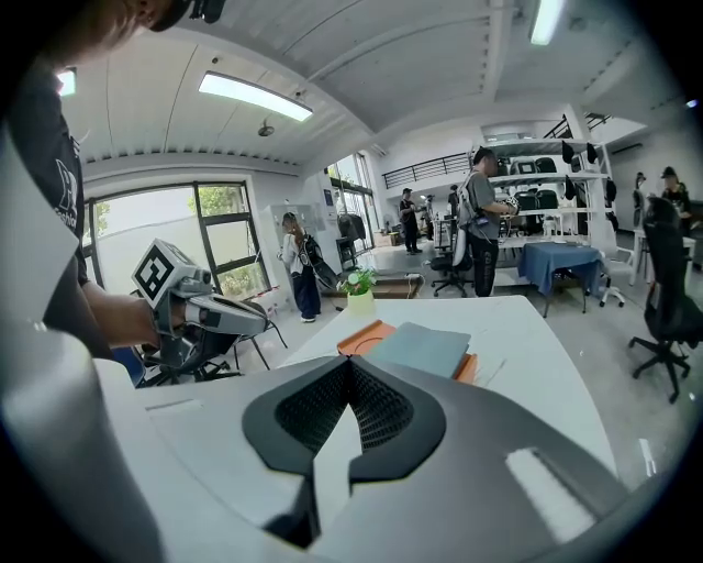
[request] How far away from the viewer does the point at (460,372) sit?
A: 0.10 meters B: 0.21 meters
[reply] B: 0.21 meters
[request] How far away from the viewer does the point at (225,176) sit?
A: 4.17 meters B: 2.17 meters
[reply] B: 2.17 meters
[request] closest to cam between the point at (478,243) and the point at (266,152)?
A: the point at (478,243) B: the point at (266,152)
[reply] A: the point at (478,243)
